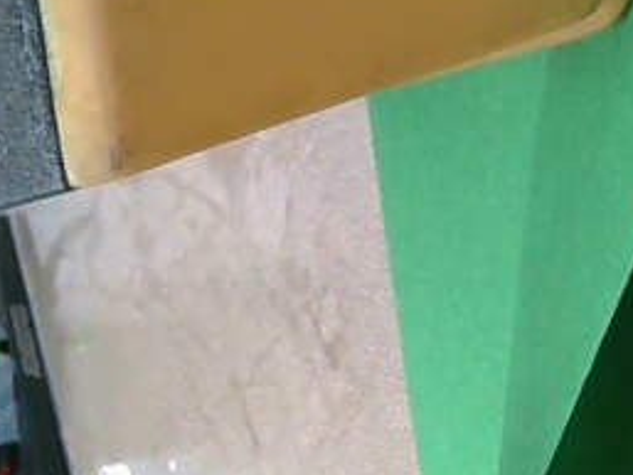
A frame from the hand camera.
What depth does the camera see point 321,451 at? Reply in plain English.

The depth is 6.1 inches.

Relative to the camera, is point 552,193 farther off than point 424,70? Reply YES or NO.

YES

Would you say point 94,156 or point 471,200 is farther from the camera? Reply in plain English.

Point 471,200 lies farther out.

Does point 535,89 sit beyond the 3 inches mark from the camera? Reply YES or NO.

YES

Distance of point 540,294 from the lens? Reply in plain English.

Estimated at 3.6 inches.

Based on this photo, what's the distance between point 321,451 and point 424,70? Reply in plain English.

Estimated: 4.0 inches.

